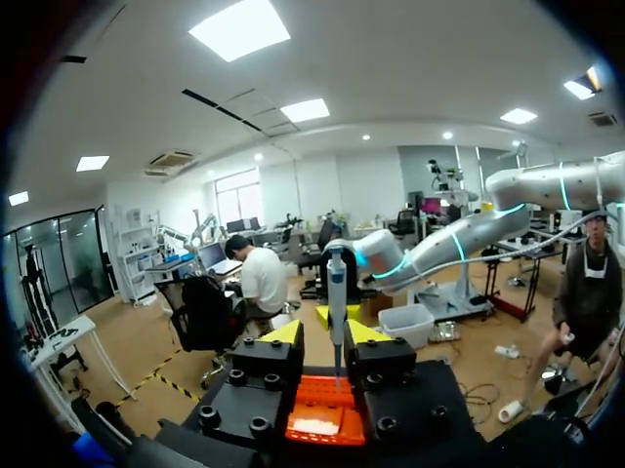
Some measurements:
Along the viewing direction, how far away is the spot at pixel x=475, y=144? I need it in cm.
382.9cm
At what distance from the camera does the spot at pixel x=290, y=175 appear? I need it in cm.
504.5cm
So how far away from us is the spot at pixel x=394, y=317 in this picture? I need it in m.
1.623m
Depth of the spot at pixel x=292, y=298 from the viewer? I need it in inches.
110.7in
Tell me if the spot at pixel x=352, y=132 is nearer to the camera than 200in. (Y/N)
Y
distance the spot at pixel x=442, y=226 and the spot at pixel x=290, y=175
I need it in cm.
380.8cm
